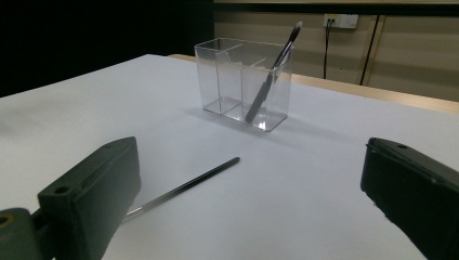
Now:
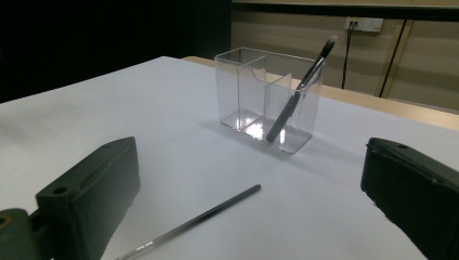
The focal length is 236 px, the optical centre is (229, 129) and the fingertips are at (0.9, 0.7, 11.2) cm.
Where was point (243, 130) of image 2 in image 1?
[224, 114]
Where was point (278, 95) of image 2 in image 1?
[254, 79]
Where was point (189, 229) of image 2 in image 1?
[175, 196]
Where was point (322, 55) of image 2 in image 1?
[290, 40]
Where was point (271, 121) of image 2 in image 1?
[248, 104]
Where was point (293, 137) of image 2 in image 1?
[269, 117]
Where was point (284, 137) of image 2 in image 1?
[261, 117]
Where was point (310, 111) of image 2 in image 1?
[283, 92]
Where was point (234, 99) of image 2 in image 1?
[214, 85]
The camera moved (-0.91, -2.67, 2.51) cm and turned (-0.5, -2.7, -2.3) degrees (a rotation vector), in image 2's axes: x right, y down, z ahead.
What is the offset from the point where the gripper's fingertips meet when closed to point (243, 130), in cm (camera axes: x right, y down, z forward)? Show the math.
Match in image 1: (224, 114)
Lens distortion: small
Without the rotation = (224, 114) rotated by (0.5, 2.7, 2.3) degrees = (236, 112)
Disparity in y = 112 - 130 = -18 px
Pixels from centre = 112 - 129 = -17 px
Depth = (focal length * move down - pixels from centre * move ahead) / disparity = (236 * (-2.67) - (-17) * 2.51) / (-18) = (-630.12 - (-42.67)) / (-18) = -587.45 / (-18) = 32.6 cm
Right of the camera = (x - centre x) * depth / focal length = (243 - 229) * 32.6 / 236 = 1.9 cm
Down from the camera = (y - centre y) * depth / focal length = (130 - 129) * 32.6 / 236 = 0.1 cm
Offset = (right, down, depth) - fingertips = (1.9, 0.1, 32.6) - (0.9, 0.7, 11.2) = (1.0, -0.6, 21.4) cm
Would the fingertips close on that exact spot? no
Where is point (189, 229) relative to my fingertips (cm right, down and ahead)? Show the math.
Match in image 1: (175, 196)
Lens distortion: small
Without the rotation = (175, 196) rotated by (0.5, 2.7, 2.3) degrees = (184, 191)
Disparity in y = 191 - 229 = -38 px
Pixels from centre = 191 - 129 = 62 px
Depth = (focal length * move down - pixels from centre * move ahead) / disparity = (236 * (-2.67) - 62 * 2.51) / (-38) = (-630.12 - 155.62) / (-38) = -785.74 / (-38) = 20.7 cm
Right of the camera = (x - centre x) * depth / focal length = (189 - 229) * 20.7 / 236 = -3.5 cm
Down from the camera = (y - centre y) * depth / focal length = (229 - 129) * 20.7 / 236 = 8.8 cm
Offset = (right, down, depth) - fingertips = (-3.5, 8.8, 20.7) - (0.9, 0.7, 11.2) = (-4.4, 8.1, 9.5) cm
Would the fingertips close on that exact spot? no
